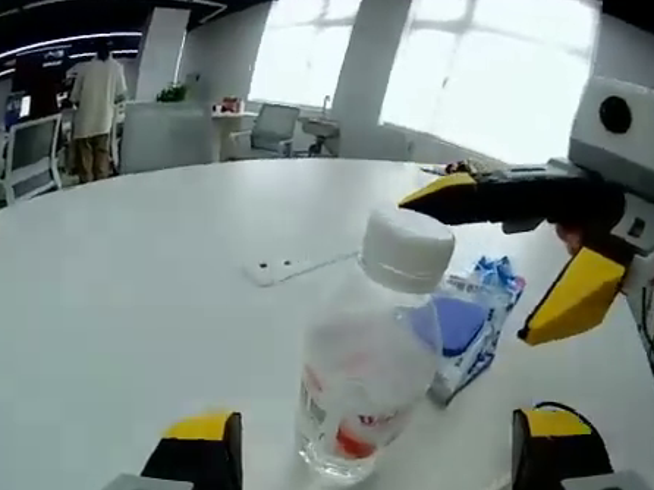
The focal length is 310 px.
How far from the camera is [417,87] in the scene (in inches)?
98.98

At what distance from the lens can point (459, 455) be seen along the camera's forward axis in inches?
7.30

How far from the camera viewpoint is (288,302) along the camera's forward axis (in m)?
0.340

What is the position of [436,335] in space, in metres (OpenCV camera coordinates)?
(0.044, 0.036, 0.116)

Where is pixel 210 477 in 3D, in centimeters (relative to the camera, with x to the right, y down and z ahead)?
(-3.5, 6.0, 6.2)

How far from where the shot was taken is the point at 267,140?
289.6cm

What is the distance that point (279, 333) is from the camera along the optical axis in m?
0.292

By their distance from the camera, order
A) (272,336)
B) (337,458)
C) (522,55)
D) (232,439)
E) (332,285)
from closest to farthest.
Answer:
(232,439) < (337,458) < (272,336) < (332,285) < (522,55)

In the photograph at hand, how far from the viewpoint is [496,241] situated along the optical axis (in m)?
0.701

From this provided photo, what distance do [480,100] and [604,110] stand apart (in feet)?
8.488

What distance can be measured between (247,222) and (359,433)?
448 millimetres

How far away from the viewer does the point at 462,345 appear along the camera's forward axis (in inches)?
11.45

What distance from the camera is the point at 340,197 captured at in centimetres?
74.5

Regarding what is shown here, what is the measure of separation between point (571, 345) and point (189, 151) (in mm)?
1552

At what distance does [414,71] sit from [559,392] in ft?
9.581

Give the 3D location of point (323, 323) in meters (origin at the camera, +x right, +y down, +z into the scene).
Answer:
(-0.002, 0.031, 0.121)

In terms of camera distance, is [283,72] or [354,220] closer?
[354,220]

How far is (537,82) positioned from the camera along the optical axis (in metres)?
1.788

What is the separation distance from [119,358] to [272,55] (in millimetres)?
4467

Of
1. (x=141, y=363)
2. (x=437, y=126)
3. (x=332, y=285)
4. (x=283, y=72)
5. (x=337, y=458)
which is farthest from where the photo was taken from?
(x=283, y=72)

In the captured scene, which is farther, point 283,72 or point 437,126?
point 283,72

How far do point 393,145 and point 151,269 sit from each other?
8.938 feet

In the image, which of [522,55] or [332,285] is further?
[522,55]
